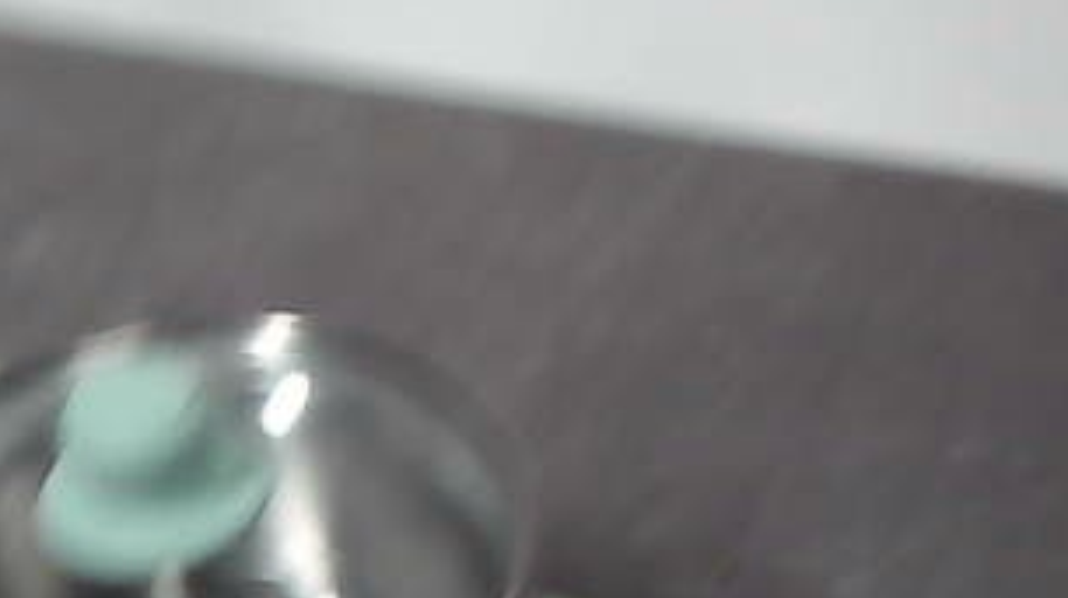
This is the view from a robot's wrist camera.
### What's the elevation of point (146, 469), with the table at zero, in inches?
7.0 inches

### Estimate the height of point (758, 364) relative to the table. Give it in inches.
0.0 inches

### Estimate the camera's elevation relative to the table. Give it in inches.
14.8 inches

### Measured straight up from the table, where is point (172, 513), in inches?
6.6 inches

